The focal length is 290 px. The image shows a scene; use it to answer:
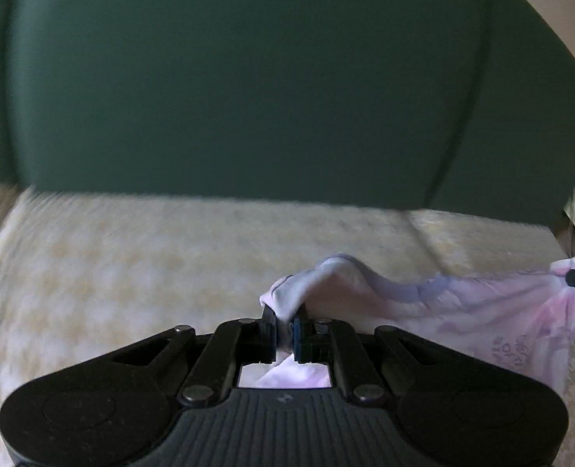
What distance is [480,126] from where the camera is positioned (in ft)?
0.949

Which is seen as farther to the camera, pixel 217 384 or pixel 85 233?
pixel 85 233

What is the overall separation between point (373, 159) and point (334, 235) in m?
0.099

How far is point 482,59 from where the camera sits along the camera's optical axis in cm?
22.8

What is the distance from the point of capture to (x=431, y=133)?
0.965ft

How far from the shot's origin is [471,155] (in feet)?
1.048

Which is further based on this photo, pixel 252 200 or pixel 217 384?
pixel 252 200

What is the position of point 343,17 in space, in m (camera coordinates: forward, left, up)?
(0.206, -0.051, 0.194)

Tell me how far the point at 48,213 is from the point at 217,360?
0.329m

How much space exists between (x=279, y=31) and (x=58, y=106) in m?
0.251

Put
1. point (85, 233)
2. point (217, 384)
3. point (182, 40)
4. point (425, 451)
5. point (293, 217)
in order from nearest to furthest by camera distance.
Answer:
point (425, 451) < point (217, 384) < point (182, 40) < point (85, 233) < point (293, 217)

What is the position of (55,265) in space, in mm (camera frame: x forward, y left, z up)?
(216, 226, -30)

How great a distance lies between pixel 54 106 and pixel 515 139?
1.940 ft

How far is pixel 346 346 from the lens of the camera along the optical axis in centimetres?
8.0

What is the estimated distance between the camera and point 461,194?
0.367 meters

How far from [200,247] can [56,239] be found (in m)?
0.164

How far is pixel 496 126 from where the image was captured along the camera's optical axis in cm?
28.9

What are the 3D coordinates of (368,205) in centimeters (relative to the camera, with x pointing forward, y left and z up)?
(36.4, -10.4, 3.7)

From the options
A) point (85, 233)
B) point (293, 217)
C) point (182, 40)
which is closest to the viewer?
point (182, 40)

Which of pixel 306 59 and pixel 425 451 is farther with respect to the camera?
pixel 306 59

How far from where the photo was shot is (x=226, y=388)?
6.0 centimetres

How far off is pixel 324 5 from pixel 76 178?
338 mm

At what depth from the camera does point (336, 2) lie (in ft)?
0.639
